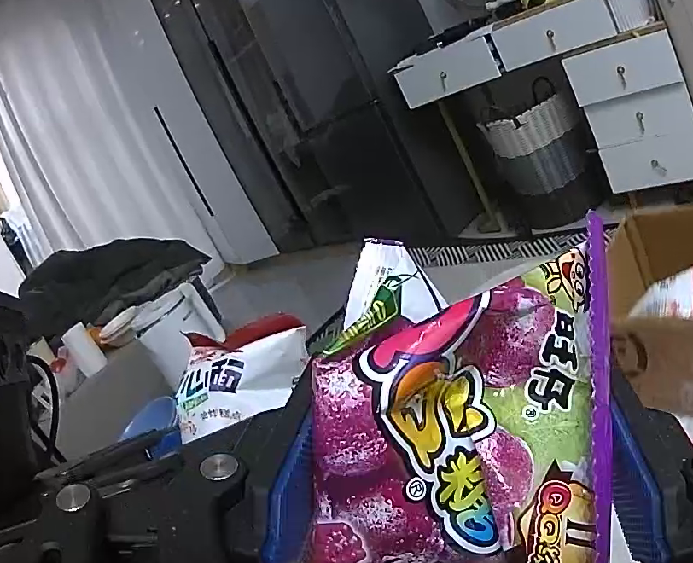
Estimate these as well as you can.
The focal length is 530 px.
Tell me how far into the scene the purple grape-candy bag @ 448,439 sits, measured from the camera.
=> 99 millimetres
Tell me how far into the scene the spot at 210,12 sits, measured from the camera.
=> 3061 millimetres
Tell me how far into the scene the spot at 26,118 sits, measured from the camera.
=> 3660 millimetres
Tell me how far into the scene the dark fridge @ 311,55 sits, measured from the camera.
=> 2641 millimetres
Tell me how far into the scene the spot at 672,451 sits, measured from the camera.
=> 73 millimetres
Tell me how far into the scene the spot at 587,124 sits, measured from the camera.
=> 1941 millimetres
